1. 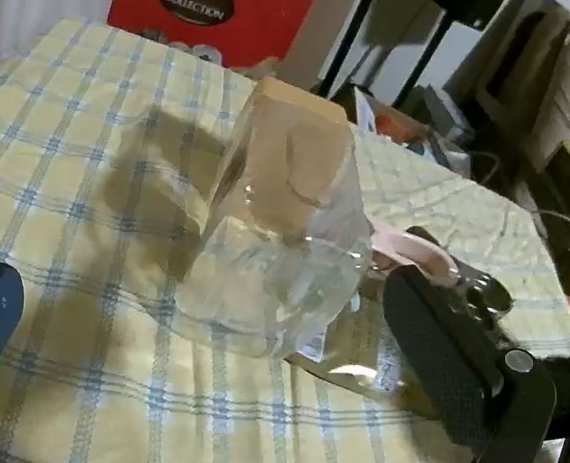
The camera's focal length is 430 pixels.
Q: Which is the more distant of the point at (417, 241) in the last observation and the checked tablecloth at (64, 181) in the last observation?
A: the point at (417, 241) in the last observation
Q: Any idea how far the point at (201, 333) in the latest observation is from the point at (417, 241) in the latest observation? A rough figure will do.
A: roughly 7in
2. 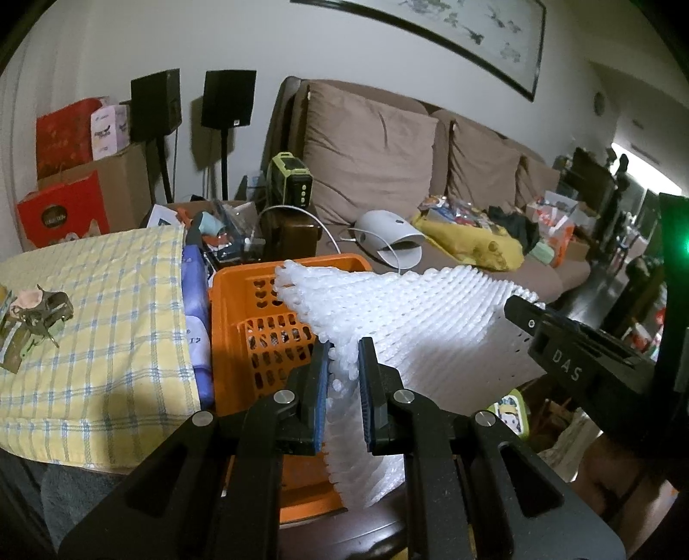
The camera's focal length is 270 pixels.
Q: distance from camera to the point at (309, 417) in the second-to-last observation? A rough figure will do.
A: roughly 8in
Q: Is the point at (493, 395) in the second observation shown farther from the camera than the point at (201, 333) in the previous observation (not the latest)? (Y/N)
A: N
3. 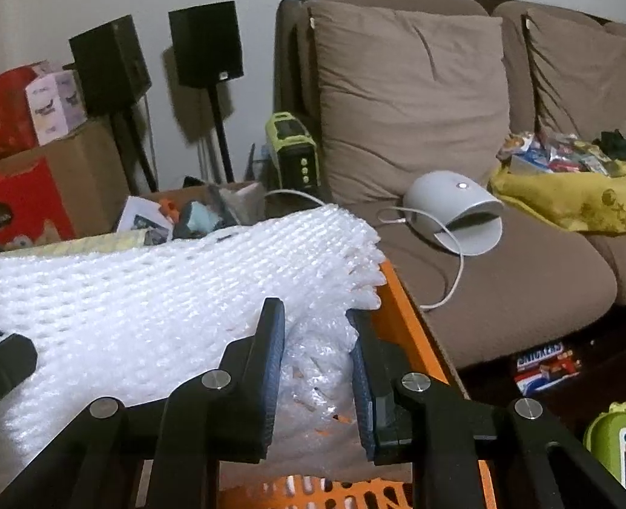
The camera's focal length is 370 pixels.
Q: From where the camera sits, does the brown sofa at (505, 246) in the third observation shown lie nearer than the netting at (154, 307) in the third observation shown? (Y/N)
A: N
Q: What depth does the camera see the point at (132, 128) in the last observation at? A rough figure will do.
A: roughly 35in
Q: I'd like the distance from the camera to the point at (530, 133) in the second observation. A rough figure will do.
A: roughly 55in
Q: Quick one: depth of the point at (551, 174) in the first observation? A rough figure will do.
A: roughly 27in
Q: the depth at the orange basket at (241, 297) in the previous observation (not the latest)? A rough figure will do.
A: roughly 15in
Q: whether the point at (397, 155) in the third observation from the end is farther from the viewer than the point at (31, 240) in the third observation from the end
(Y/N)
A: Y
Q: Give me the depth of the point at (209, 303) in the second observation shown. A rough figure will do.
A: roughly 13in
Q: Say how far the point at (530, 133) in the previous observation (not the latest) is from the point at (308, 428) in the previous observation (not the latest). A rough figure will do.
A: roughly 88in
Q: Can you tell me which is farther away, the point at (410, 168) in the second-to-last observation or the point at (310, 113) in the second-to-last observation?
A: the point at (410, 168) in the second-to-last observation
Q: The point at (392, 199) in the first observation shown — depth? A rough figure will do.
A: roughly 15in
